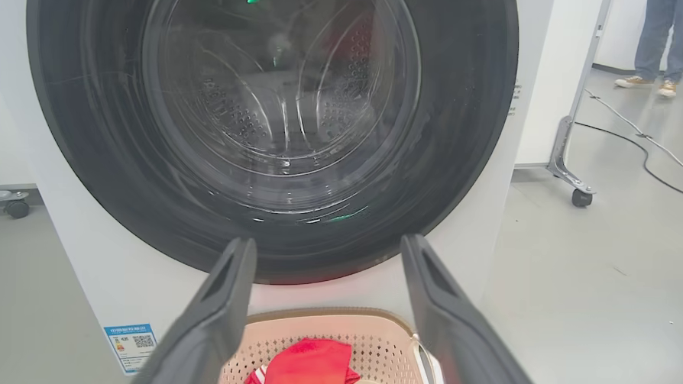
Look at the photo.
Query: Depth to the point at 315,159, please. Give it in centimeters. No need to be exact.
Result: About 48 centimeters
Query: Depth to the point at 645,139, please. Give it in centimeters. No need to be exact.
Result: About 163 centimeters
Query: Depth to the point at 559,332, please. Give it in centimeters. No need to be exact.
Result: About 70 centimeters
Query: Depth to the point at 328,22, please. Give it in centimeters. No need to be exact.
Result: About 40 centimeters
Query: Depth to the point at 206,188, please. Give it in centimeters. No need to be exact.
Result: About 44 centimeters
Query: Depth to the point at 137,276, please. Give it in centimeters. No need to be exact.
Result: About 48 centimeters
